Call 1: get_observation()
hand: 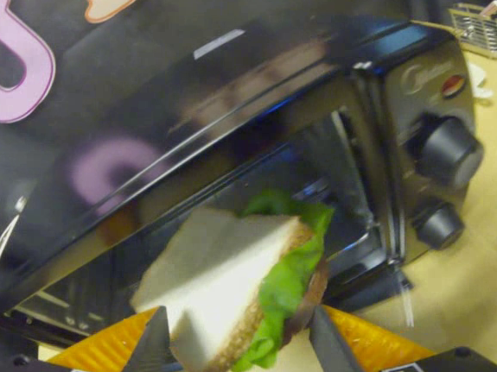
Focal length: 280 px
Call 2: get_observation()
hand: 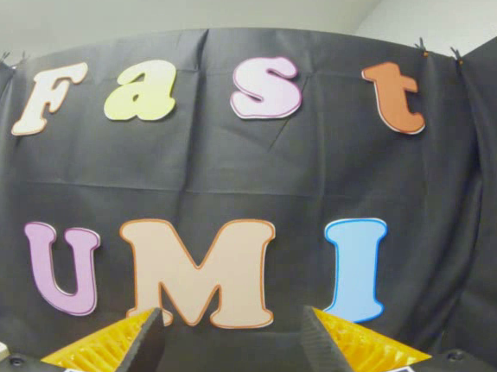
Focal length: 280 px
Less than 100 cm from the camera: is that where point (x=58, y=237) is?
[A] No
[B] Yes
[B] Yes
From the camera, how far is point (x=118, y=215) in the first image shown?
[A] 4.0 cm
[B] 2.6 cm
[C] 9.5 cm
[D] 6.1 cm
[C] 9.5 cm
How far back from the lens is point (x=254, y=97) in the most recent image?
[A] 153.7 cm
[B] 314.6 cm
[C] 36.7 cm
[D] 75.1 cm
[D] 75.1 cm
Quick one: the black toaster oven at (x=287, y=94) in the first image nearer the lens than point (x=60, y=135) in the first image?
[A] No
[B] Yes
[B] Yes
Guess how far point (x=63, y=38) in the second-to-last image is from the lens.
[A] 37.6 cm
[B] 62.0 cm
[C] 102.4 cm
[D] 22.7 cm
[A] 37.6 cm
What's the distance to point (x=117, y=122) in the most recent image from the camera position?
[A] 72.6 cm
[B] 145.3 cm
[A] 72.6 cm
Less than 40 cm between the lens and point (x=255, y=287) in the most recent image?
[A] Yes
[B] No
[B] No
